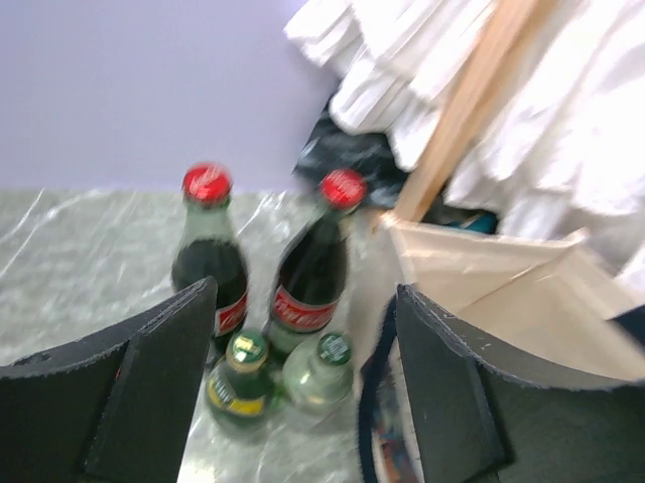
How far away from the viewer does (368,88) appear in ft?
1.383

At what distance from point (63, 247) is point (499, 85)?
52.5 centimetres

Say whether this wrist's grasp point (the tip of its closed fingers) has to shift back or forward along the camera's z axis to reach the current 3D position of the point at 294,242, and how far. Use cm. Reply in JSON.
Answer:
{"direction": "forward", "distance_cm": 15.5}

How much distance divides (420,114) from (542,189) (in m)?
0.149

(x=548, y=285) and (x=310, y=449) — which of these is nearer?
(x=548, y=285)

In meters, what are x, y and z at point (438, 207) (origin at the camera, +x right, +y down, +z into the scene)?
(0.165, -0.051, 0.552)

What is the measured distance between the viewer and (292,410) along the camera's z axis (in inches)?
14.53

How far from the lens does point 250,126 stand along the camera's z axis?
52.3 centimetres

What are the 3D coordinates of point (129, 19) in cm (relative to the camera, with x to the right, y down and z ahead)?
(-19.7, -23.1, 40.1)

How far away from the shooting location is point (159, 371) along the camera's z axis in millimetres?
97

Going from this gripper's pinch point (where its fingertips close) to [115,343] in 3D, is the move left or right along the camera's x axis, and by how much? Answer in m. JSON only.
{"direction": "left", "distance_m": 0.038}

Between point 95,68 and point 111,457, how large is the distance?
47.7 centimetres

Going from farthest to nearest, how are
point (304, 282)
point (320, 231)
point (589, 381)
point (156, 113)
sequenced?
point (156, 113), point (304, 282), point (320, 231), point (589, 381)

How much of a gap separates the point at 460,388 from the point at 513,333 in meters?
0.340

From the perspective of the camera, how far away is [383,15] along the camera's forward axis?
1.217 ft

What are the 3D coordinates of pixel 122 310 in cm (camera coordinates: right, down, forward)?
(-23.3, 7.8, 46.0)

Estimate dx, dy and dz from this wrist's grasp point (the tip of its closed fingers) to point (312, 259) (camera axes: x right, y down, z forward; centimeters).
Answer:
(0.0, -0.6, 14.5)

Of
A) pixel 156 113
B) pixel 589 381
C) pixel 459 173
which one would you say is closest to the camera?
pixel 589 381

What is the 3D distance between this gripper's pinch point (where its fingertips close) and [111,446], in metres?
0.085

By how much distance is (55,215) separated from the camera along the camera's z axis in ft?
1.686

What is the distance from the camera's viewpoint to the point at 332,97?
0.506 meters

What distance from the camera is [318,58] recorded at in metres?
0.433

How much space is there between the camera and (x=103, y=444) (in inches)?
2.82

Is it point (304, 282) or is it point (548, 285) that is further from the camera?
point (548, 285)

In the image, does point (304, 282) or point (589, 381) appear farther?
point (304, 282)

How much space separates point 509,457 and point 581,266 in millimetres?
315

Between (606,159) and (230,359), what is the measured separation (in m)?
0.337
